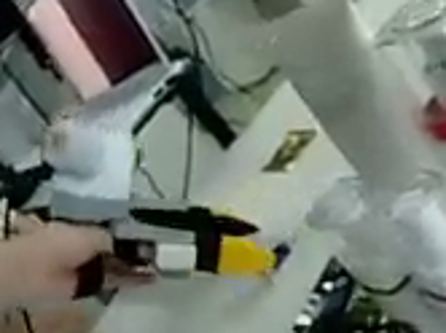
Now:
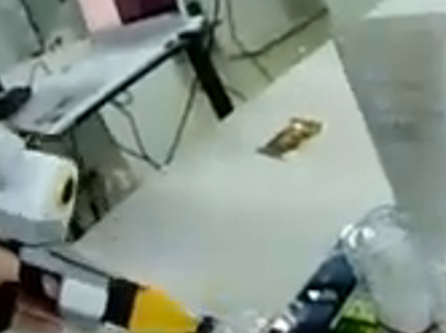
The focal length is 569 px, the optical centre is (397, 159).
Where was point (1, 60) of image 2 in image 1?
[13, 149]
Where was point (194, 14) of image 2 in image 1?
[177, 59]
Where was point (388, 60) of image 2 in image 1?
[306, 47]
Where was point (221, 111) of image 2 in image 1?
[225, 142]
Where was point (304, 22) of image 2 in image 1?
hidden
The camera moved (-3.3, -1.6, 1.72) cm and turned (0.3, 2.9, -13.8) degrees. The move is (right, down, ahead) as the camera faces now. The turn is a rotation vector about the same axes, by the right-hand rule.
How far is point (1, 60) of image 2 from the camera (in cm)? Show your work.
Match in image 1: (13, 149)
Lens distortion: too large to triangulate
Estimated depth: about 440.3 cm
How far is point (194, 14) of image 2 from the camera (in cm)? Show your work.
Match in image 1: (177, 59)
Lens distortion: too large to triangulate
Estimated depth: about 72.7 cm
